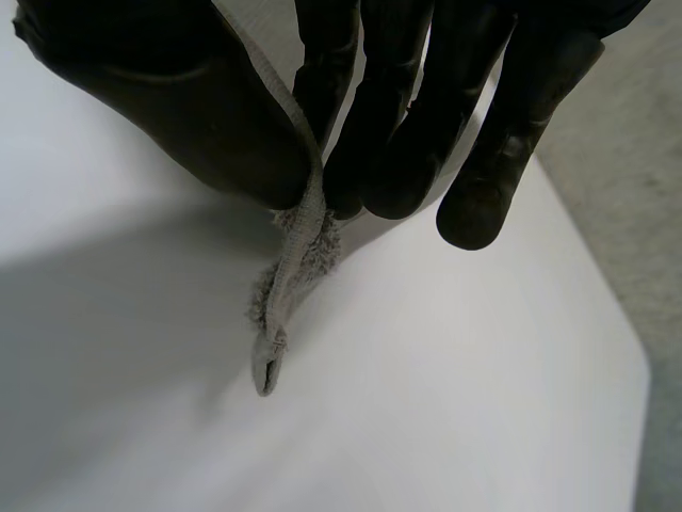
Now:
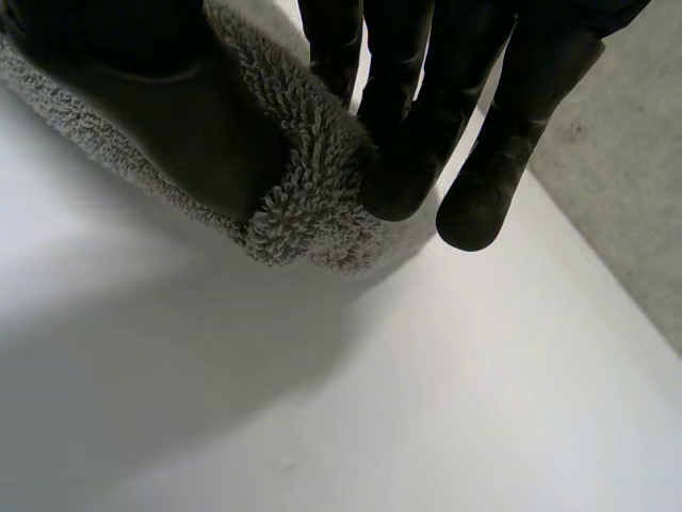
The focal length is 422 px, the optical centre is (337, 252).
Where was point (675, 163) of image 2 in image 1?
[631, 106]
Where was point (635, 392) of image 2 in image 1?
[549, 298]
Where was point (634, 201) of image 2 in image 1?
[592, 139]
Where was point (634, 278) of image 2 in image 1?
[581, 211]
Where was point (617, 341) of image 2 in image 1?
[547, 259]
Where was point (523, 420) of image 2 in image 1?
[436, 296]
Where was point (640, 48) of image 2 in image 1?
out of view
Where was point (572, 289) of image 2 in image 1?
[516, 211]
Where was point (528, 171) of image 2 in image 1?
hidden
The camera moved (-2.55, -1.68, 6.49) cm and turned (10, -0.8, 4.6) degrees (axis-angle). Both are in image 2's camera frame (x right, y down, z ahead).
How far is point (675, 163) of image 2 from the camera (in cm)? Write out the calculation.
Same point in image 1: (631, 106)
Lens distortion: small
Without the rotation = (631, 106) rotated by (-10, 0.8, -4.6) degrees = (616, 161)
Parallax in x = 616 − 675 = -59 px
Pixels from centre = 616 − 337 = 279 px
Depth = (focal length × move right − pixels from centre × move ahead) / parallax = (422 × (-2.55) − 279 × 6.49) / (-59) = (-1076.1 − 1810.71) / (-59) = -2886.81 / (-59) = 48.9 cm
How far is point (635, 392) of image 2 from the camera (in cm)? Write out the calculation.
Same point in image 1: (549, 298)
Lens distortion: small
Without the rotation = (549, 298) rotated by (-10, 0.8, -4.6) degrees = (569, 357)
Parallax in x = 569 − 635 = -66 px
Pixels from centre = 569 − 337 = 232 px
Depth = (focal length × move right − pixels from centre × move ahead) / parallax = (422 × (-2.55) − 232 × 6.49) / (-66) = (-1076.1 − 1505.68) / (-66) = -2581.78 / (-66) = 39.1 cm
